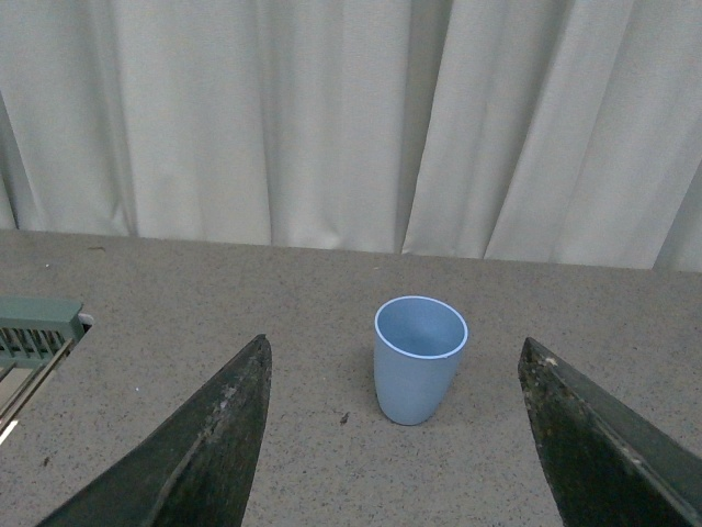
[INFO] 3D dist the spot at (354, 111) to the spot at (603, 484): 55.6 cm
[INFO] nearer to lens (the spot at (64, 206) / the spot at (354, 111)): The spot at (354, 111)
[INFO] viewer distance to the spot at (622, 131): 57.1 cm
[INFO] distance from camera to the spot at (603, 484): 7.1 cm
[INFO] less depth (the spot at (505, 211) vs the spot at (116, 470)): The spot at (116, 470)
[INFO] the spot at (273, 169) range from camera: 63.2 cm
